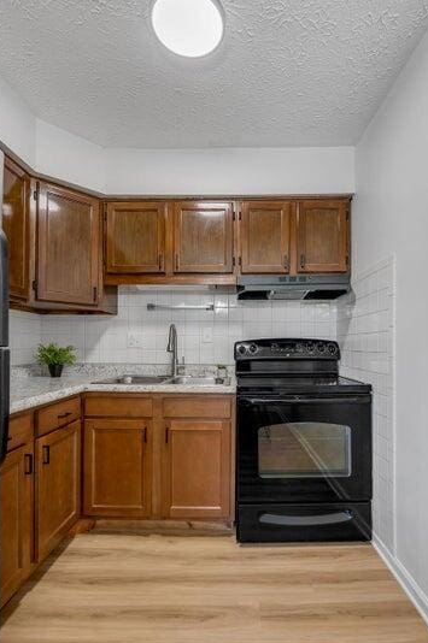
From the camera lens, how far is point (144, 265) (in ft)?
9.24

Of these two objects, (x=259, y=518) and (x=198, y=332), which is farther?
(x=198, y=332)

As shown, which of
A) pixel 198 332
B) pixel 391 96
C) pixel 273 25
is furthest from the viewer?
pixel 198 332

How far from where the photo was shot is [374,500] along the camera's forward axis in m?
2.31

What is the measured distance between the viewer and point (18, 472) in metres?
1.83

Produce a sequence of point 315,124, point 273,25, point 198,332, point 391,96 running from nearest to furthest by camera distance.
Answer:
point 273,25 → point 391,96 → point 315,124 → point 198,332

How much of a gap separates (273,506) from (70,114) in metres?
2.57

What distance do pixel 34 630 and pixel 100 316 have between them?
6.27 ft

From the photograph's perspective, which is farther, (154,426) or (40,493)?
(154,426)

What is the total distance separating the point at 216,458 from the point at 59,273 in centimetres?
148

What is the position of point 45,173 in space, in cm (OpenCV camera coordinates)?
(-104, -91, 260)

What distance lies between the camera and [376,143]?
2.34 m

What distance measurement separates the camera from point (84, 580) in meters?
2.02

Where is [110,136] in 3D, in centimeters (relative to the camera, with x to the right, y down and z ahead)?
(-68, -121, 274)

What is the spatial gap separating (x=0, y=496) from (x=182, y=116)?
2156mm

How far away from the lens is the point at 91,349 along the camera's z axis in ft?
10.3

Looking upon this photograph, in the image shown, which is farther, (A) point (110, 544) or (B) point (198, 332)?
(B) point (198, 332)

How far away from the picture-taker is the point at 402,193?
6.43 feet

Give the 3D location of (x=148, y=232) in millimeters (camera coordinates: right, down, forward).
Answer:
(-439, -603, 2831)

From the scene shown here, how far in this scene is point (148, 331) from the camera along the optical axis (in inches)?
123

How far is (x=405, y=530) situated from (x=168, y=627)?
3.67 feet

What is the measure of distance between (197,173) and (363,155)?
109 centimetres

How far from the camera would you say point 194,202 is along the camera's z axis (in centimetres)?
281
